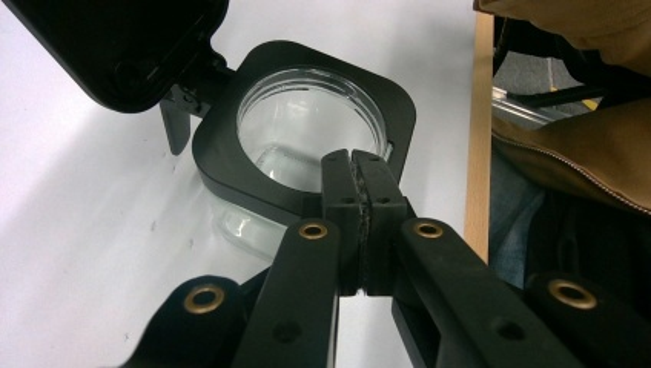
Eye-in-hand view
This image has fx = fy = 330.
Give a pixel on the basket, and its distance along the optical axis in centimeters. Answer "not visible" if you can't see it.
not visible
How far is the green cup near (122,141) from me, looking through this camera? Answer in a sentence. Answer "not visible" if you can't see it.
not visible
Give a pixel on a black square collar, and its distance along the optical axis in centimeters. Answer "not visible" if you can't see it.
(307,62), 14.2cm
